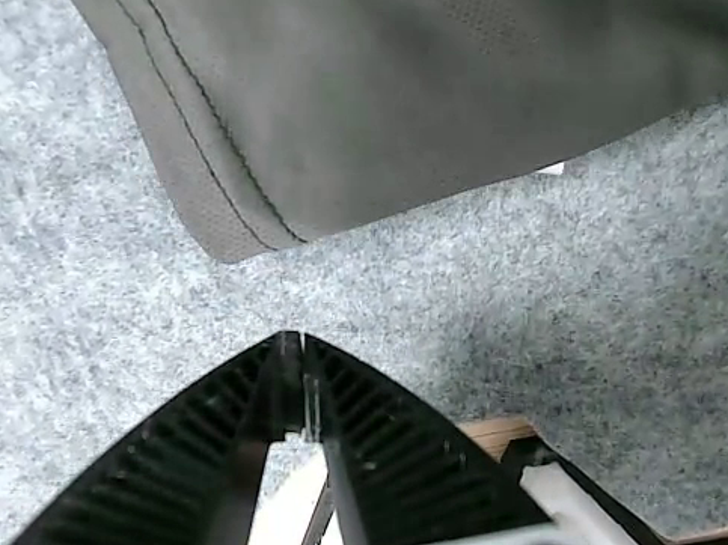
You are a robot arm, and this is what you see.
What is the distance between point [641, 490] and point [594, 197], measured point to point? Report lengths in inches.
~4 inches

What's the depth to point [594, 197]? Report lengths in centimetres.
~17 centimetres

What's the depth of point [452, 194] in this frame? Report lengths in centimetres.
~17 centimetres

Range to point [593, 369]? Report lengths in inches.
~8 inches

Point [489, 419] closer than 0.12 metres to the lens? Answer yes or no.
No

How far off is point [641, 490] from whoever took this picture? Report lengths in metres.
~0.21 metres

